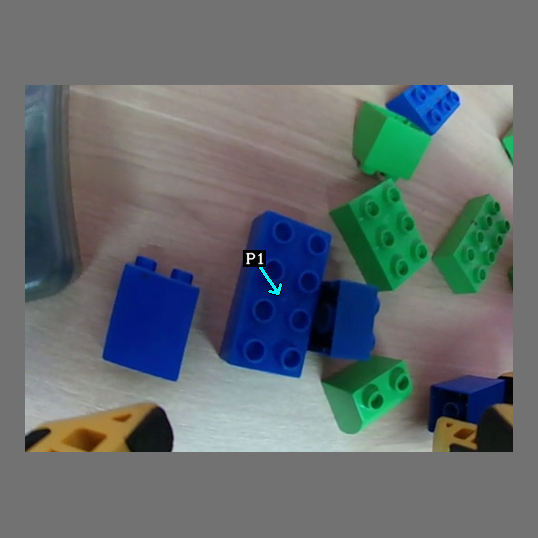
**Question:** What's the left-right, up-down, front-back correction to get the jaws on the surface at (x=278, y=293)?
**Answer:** Left: 0.019 m; up: 0.003 m; forward: 0.064 m.

